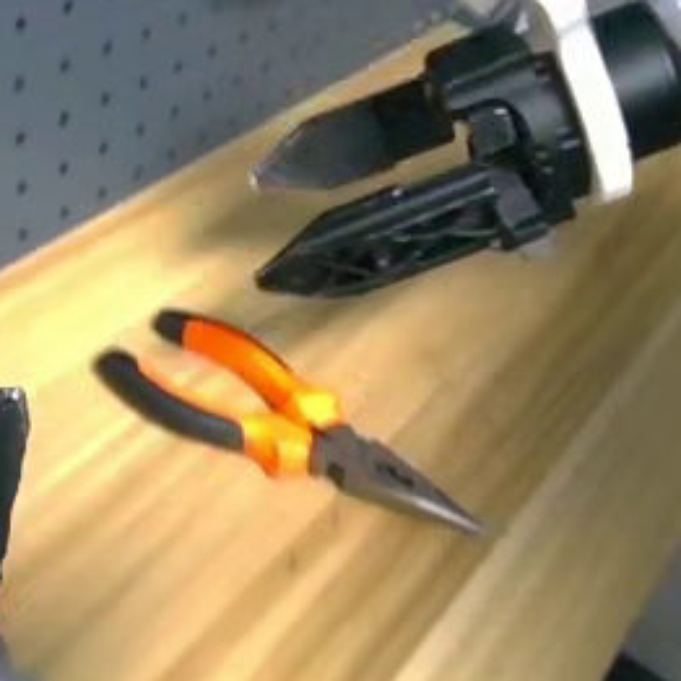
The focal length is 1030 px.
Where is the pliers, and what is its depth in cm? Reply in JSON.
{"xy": [295, 440], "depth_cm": 37.5}
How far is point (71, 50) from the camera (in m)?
0.403
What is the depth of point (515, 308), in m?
0.481
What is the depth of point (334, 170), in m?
0.420
